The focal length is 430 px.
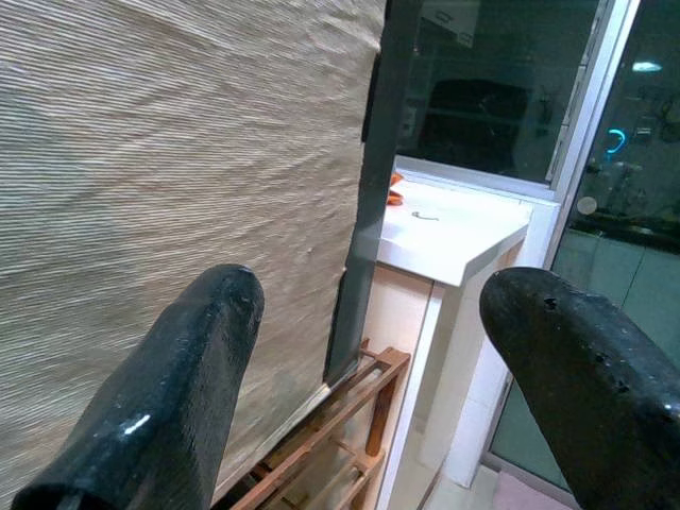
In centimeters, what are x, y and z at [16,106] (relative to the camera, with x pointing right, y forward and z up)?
(-12.1, 15.9, 5.2)

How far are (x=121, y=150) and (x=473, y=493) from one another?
125.6cm

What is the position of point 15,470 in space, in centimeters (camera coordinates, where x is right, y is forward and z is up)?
(-14.6, 19.1, -10.2)

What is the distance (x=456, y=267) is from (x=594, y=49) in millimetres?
777

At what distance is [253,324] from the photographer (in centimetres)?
9.6

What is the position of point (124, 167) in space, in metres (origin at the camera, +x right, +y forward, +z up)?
(-0.100, 0.198, 0.037)

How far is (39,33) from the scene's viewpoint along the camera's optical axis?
0.160m

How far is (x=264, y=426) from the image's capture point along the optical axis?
1.168 feet

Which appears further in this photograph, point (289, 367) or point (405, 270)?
point (405, 270)

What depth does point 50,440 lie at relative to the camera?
0.655ft

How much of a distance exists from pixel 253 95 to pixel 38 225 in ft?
0.447

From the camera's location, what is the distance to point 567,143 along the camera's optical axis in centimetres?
102.9

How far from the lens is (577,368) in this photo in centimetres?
6.9

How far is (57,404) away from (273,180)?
0.174 m

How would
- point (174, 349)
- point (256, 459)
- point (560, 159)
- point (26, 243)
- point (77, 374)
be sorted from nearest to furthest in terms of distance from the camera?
point (174, 349), point (26, 243), point (77, 374), point (256, 459), point (560, 159)

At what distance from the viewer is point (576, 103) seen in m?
1.019

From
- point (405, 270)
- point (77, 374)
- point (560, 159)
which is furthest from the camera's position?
point (560, 159)

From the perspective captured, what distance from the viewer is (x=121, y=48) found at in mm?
185

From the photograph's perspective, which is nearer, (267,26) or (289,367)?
(267,26)

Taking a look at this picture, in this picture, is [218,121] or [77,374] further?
[218,121]

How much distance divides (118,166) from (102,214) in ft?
0.076

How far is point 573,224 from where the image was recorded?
1.203 m

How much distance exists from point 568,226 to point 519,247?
311mm
